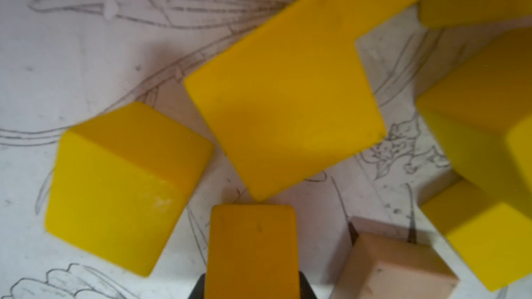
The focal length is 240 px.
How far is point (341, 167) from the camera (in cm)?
8.2
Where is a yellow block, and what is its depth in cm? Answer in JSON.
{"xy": [102, 186], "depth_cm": 5.5}
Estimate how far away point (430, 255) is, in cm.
8.5
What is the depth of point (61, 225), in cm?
6.1
